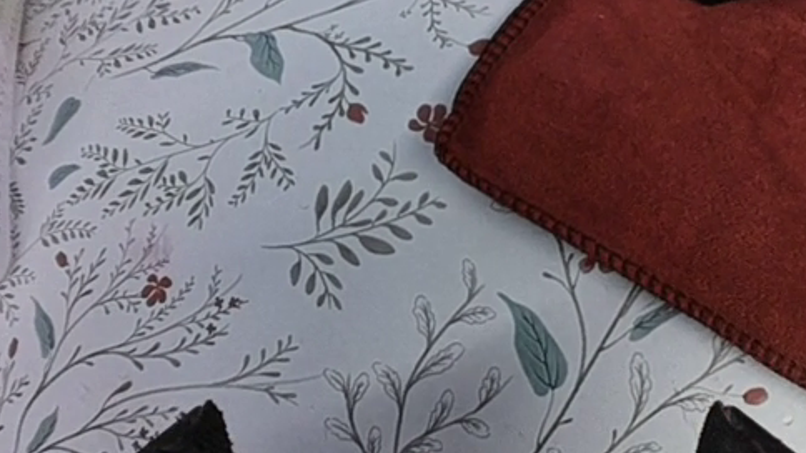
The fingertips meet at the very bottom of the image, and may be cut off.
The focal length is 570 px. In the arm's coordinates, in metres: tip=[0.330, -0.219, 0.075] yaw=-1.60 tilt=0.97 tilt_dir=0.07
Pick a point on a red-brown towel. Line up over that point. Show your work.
Red-brown towel: pixel (780, 162)
Where the gripper would land: (499, 447)
Gap right in the picture: about 0.099 m
Gap up in the picture: about 0.082 m
Picture right, in the arm's axes = (cos(yaw), sin(yaw)) = (cos(-1.60), sin(-1.60)) = (-0.029, -1.000)
Picture up, in the arm's axes = (-sin(yaw), cos(yaw)) = (1.000, -0.029)
Move = gap right * picture right + gap up * picture up = 0.099 * (-0.029, -1.000) + 0.082 * (1.000, -0.029) = (0.079, -0.101) m
Goal = tip + move = (0.330, -0.219) + (0.079, -0.101) = (0.409, -0.320) m
Distance to move = sqrt(0.079^2 + (-0.101)^2) = 0.128 m
Lined up already (within 0.02 m)? 0.128 >= 0.02, so no
